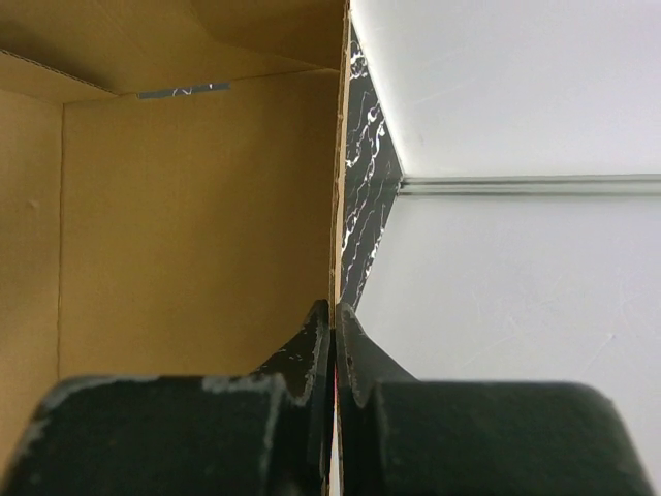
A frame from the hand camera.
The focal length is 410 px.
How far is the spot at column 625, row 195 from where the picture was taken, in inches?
24.7 in
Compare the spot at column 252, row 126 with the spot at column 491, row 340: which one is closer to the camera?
the spot at column 252, row 126
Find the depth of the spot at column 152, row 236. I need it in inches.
8.3 in
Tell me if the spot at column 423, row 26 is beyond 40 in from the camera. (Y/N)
N
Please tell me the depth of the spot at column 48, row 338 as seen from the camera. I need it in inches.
8.7 in
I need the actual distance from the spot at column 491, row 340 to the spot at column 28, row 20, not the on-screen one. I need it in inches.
22.9 in
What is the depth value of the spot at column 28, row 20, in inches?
6.3 in
